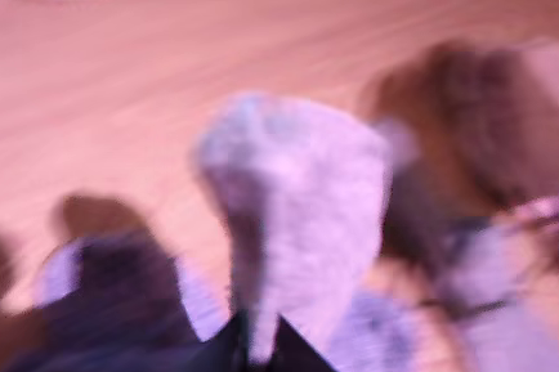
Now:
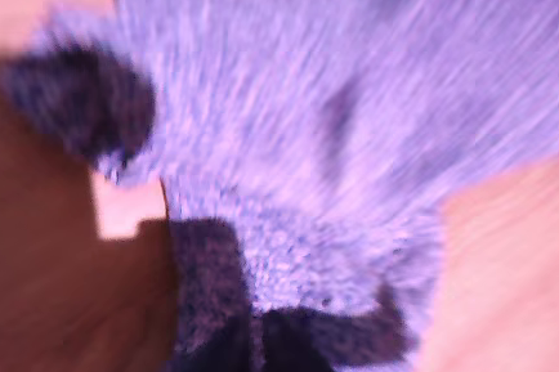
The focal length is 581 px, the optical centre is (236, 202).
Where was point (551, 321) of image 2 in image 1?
out of view
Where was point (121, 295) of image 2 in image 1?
out of view
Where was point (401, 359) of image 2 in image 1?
out of view
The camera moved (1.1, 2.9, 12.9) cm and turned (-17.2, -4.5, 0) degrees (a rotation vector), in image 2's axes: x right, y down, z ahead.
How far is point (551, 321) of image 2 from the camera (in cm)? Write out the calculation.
In image 1: out of view, so can't triangulate
Estimated depth ≈ 21.6 cm
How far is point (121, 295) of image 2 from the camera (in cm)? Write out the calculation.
In image 1: out of view, so can't triangulate
Estimated depth ≈ 17.5 cm
